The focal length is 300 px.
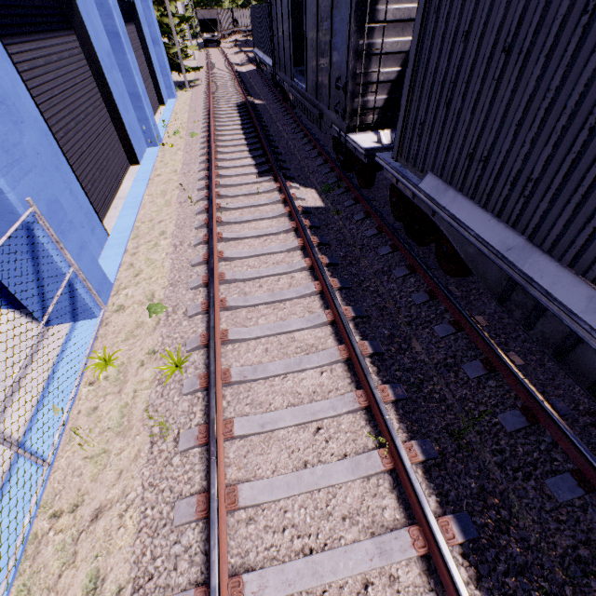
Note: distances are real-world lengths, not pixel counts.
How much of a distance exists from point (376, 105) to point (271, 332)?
636 cm

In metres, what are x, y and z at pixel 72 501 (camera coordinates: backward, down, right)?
(-3.46, 2.36, -2.62)

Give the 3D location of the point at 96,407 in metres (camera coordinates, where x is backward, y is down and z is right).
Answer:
(-4.28, 1.57, -2.90)

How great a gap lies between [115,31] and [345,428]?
553 inches

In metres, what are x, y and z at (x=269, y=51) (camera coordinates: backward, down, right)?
(-18.25, -15.08, -1.74)

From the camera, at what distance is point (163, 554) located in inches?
120

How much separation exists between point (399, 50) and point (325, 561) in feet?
30.2

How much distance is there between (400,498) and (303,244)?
192 inches

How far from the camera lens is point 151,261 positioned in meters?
6.79

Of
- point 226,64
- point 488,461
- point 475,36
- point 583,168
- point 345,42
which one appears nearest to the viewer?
point 583,168

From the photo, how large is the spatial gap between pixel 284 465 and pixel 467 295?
4267mm

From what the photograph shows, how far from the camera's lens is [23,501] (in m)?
3.23

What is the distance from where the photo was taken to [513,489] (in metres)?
3.37

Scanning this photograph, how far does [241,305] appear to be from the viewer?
5.40 metres

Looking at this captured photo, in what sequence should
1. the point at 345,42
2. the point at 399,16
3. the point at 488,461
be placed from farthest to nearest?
the point at 345,42 → the point at 399,16 → the point at 488,461

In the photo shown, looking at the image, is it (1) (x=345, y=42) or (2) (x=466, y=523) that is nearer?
(2) (x=466, y=523)

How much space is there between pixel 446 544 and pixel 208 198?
8.71 meters

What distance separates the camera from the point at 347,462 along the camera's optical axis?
3496 millimetres

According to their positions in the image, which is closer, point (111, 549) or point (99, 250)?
point (111, 549)

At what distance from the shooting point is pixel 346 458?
3531 millimetres

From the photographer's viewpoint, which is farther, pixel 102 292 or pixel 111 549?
pixel 102 292

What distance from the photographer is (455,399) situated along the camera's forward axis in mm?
4145

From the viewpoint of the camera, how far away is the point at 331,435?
379 cm
